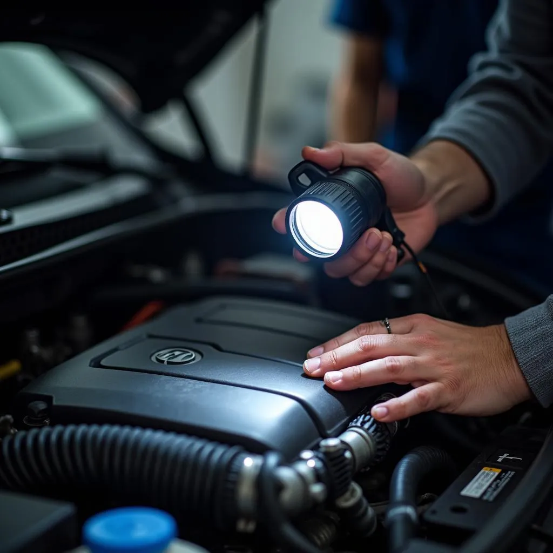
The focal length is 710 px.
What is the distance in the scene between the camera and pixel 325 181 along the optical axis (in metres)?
0.87

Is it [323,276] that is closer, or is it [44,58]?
[323,276]

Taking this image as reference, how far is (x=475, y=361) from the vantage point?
0.81 metres

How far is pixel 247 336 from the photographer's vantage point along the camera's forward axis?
903 millimetres

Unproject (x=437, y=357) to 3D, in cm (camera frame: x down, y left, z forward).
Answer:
(9, -18, 81)

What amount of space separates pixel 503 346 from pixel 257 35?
82 centimetres

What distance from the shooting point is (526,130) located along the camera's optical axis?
1.20 m

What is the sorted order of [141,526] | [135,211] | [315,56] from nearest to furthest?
[141,526] < [135,211] < [315,56]

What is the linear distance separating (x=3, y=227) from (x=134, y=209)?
0.30 m

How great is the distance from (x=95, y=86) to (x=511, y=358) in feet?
3.66

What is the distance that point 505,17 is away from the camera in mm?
1213

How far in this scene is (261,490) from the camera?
59cm

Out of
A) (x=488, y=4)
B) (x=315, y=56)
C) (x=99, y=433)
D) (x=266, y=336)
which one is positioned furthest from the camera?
(x=315, y=56)

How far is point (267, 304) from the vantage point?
104 centimetres

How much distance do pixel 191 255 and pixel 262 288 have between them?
0.23 meters

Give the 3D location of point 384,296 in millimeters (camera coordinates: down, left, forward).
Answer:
(35, -189, 1233)

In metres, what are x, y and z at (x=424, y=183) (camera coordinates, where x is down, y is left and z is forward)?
(-0.14, -0.22, 1.05)

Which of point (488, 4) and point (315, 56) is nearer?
point (488, 4)

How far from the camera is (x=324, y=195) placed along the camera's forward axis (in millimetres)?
821

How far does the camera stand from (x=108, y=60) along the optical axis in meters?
1.34

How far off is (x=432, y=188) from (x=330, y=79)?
3094mm

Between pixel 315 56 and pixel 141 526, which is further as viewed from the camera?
pixel 315 56

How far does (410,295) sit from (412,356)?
36cm
